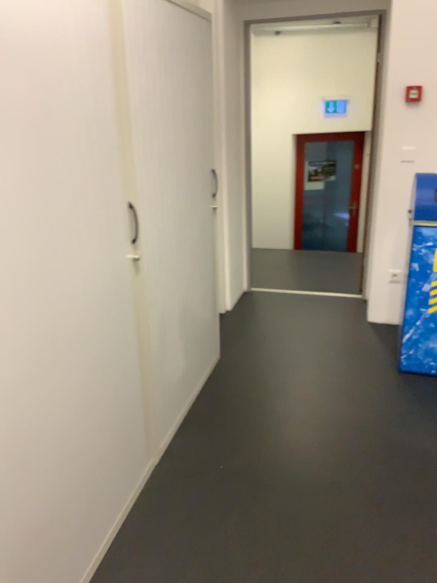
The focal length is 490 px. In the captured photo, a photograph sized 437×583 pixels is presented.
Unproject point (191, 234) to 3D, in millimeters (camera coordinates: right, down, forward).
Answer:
(-135, -259, 2512)

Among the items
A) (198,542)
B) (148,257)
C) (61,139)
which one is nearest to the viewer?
(61,139)

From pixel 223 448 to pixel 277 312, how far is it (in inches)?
64.6

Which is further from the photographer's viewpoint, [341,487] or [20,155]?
[341,487]

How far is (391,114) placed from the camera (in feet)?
9.97

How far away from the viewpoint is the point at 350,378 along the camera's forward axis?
2771 millimetres

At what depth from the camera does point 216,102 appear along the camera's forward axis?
10.6ft

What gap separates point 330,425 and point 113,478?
1088mm

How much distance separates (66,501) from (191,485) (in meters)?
0.67

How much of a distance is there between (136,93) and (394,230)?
6.77 ft

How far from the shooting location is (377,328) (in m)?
3.35

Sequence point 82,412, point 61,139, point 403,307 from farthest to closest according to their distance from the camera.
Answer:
point 403,307, point 82,412, point 61,139

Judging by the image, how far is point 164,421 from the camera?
88.8 inches

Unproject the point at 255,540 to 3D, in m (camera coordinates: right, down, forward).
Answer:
(0.13, 0.91, 1.75)

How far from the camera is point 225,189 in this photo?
11.5 feet

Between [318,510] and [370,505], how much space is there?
0.67ft

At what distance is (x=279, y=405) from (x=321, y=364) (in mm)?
512

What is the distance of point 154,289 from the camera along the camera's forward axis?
2055mm

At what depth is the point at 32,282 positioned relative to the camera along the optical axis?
122 cm

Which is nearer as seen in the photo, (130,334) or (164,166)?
(130,334)

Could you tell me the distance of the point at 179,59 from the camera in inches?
84.2

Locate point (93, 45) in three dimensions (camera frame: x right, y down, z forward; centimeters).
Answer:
(-37, -71, 146)

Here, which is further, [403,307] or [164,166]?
[403,307]
